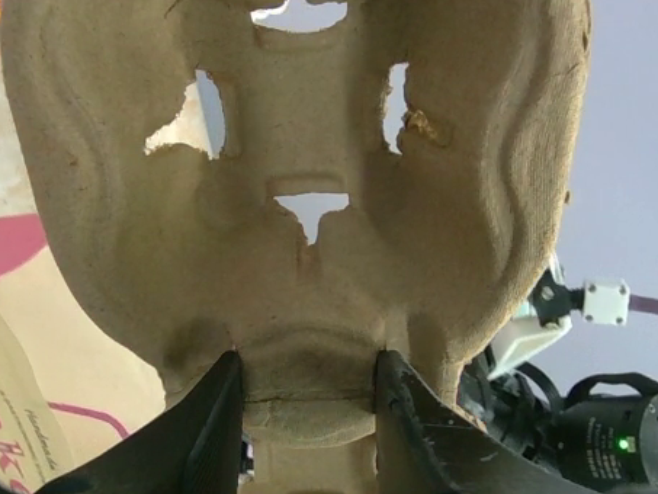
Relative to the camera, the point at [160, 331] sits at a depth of 13.3 centimeters.
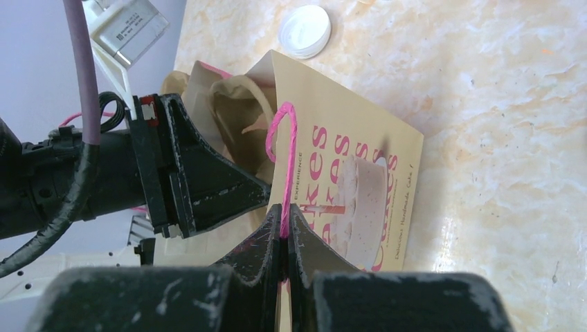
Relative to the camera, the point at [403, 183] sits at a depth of 32.7 centimeters.
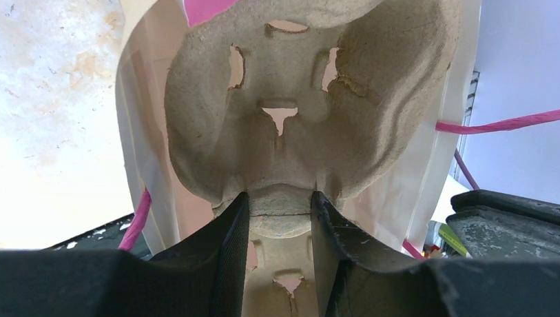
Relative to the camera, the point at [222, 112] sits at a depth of 13.9 centimeters.
